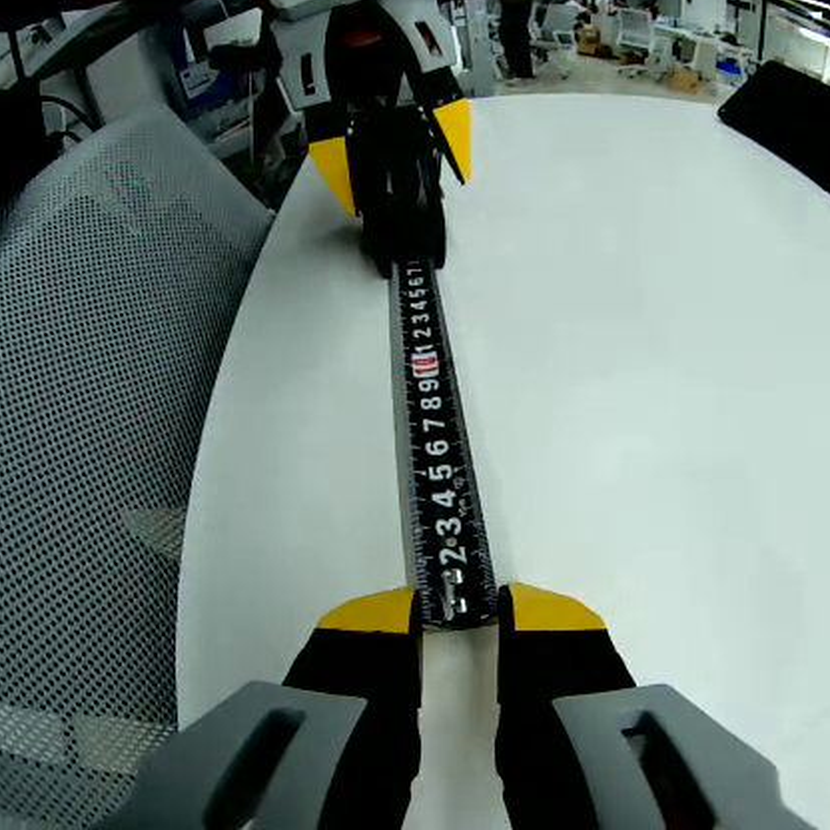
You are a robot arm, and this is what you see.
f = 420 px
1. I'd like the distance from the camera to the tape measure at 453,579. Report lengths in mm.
117 mm
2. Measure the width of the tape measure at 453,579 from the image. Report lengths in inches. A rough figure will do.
1 in
